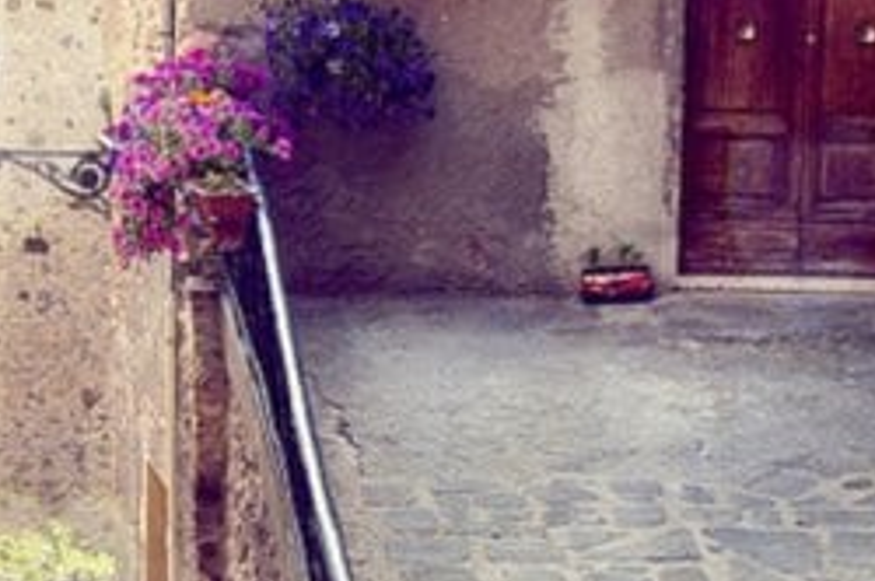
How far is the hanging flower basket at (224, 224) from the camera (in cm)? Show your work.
Opposite edges: (193, 213), (254, 213)
True size: about 20.2 cm
Apparent size = 254 - 193 = 61 px
Focal length: about 2970 px
Depth = focal length * true size / apparent size = 2970 * 20.2 / 61 = 983.5 cm
